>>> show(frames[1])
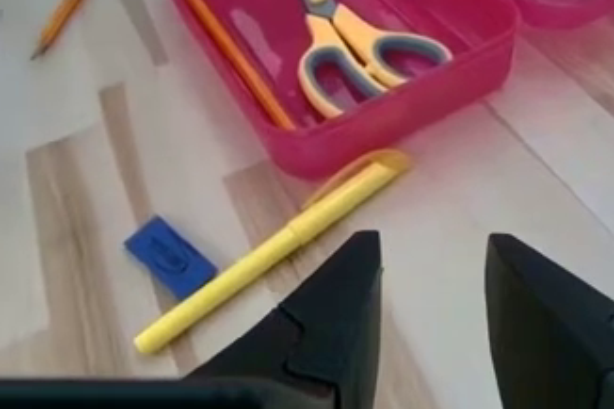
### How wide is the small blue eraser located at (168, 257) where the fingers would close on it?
21 mm

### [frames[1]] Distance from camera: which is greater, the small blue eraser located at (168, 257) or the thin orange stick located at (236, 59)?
the thin orange stick

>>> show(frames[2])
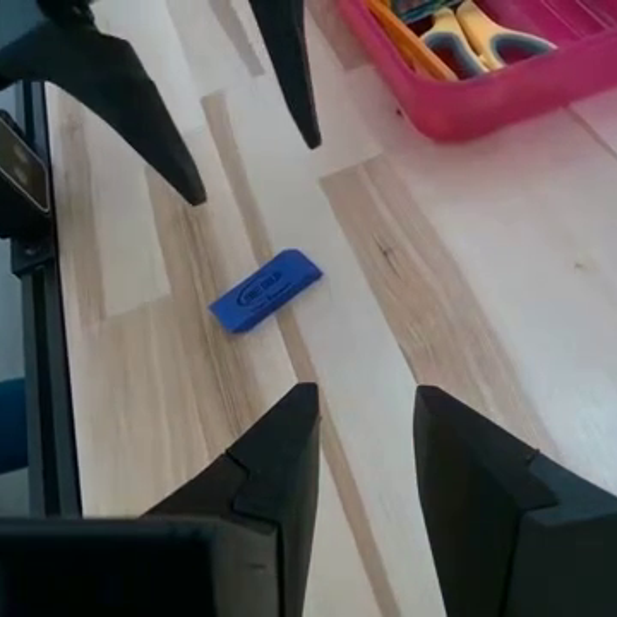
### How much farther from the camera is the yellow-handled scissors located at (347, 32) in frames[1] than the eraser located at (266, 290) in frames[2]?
81 mm

